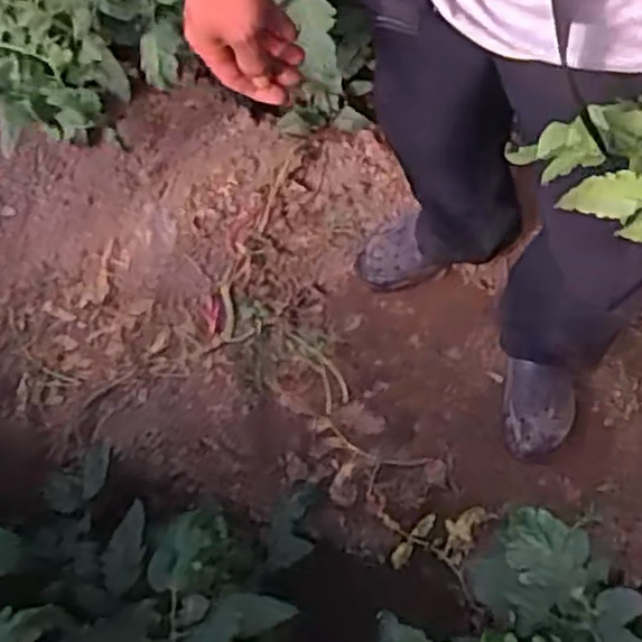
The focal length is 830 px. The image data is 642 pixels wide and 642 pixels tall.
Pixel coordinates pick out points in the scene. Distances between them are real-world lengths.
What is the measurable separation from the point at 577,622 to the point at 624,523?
14.39 inches

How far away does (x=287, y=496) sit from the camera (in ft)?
4.32

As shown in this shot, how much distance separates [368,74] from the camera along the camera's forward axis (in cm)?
142.3

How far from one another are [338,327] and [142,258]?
0.36 metres

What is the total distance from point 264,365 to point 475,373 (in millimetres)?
336

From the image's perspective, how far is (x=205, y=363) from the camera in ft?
4.54

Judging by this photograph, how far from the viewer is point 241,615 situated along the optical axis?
38.40 inches

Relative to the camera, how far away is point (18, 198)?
1504 millimetres

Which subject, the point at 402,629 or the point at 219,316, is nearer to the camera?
the point at 402,629

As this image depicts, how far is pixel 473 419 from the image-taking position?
131.5cm

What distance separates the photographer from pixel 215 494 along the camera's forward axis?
1.34 m

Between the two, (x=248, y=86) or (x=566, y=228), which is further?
(x=566, y=228)

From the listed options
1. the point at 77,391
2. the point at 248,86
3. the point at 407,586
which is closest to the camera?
the point at 248,86

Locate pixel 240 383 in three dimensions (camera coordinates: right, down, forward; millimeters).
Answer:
(-125, 97, 1359)

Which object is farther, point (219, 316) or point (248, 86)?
point (219, 316)

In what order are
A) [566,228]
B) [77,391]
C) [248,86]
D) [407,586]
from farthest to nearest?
[77,391] → [407,586] → [566,228] → [248,86]

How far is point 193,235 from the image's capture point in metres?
1.43

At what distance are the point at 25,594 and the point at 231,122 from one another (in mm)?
808

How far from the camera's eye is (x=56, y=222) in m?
1.49

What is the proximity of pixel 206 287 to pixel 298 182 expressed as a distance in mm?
236

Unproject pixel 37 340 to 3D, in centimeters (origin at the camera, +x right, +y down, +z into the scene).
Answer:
(-46.7, 2.7, 144.4)

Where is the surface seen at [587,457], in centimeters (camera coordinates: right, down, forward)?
(41.5, 21.1, 128.8)

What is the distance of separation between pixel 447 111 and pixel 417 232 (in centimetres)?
49.8
